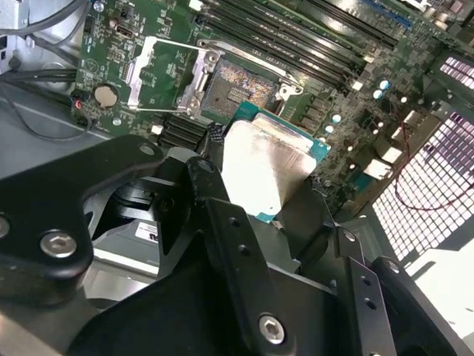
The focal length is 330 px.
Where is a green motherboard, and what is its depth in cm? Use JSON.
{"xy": [333, 61], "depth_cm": 28.0}
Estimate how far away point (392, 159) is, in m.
0.306
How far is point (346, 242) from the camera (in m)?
0.113
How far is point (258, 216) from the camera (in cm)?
15.3
